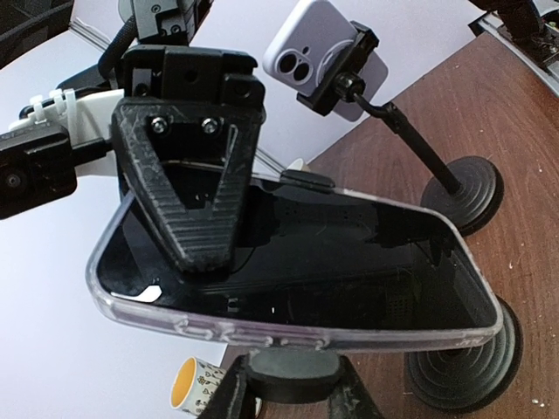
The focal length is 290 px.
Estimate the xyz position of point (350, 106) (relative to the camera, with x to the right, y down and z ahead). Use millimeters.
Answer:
(62, -108, 266)

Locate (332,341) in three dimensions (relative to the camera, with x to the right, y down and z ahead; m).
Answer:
(0.013, 0.034, 0.075)

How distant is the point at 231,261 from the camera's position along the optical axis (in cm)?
8.8

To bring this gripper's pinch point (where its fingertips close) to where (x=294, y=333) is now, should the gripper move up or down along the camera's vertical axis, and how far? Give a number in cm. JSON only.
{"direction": "up", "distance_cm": 2.2}

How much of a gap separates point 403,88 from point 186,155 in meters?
0.694

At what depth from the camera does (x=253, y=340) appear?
7.3 cm

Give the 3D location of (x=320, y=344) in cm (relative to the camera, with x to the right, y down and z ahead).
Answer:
(0.9, 3.4, 7.5)

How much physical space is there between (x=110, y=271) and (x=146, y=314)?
18mm

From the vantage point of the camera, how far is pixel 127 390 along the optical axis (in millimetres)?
465

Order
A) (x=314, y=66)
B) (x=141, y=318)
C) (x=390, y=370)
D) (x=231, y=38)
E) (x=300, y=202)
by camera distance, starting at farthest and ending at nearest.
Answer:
(x=231, y=38) > (x=390, y=370) > (x=314, y=66) > (x=300, y=202) > (x=141, y=318)

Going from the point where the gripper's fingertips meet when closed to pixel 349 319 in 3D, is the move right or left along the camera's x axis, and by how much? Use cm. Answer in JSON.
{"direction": "right", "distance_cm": 1.7}

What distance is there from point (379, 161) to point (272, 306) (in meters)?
0.493

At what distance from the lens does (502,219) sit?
0.246m

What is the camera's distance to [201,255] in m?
0.083

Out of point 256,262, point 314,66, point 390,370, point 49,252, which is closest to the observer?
point 256,262

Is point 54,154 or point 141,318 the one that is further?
point 54,154

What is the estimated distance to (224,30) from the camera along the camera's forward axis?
0.645m

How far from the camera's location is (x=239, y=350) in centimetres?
54.8

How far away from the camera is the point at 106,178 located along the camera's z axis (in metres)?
0.621

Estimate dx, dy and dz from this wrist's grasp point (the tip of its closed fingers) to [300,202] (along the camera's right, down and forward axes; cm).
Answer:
(0.5, -5.9, 2.4)

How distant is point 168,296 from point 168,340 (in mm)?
589

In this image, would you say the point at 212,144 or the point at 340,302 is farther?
the point at 212,144

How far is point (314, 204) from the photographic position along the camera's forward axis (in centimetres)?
11.8

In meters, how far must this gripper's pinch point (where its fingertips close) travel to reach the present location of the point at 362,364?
0.246

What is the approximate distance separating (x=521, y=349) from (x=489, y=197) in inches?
6.27

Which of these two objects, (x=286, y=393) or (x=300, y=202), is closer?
(x=286, y=393)

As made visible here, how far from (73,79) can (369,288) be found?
0.241 m
